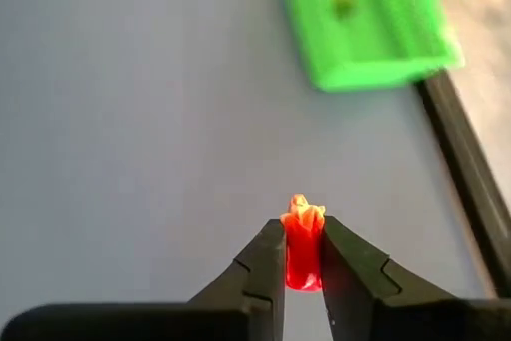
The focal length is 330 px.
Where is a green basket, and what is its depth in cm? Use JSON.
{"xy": [377, 43], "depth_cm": 31.6}
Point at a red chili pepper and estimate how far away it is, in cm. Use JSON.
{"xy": [304, 220], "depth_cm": 10.0}
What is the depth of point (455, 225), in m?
0.295
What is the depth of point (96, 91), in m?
0.222
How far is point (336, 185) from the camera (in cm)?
26.5
